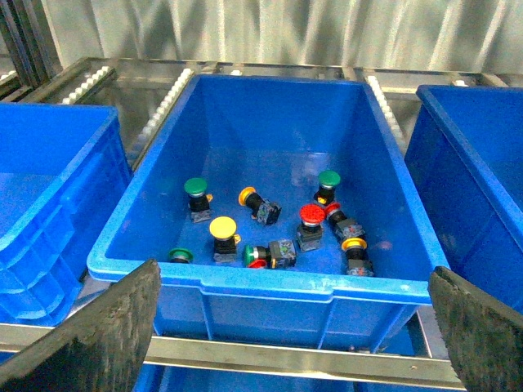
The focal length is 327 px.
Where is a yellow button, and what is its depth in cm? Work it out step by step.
Pixel: (222, 228)
Opposite edges: (209, 225), (235, 229)
Apparent span = √((235 − 209)² + (229 − 225)²) = 26 px
Actual span ≈ 3.9 cm
Depth = focal length × actual span ÷ apparent span = 327 × 3.9 ÷ 26 = 49.0 cm
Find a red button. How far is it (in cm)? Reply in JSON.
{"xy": [311, 216], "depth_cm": 50.5}
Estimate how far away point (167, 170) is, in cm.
47.9
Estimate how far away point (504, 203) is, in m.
0.377
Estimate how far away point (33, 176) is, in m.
0.655
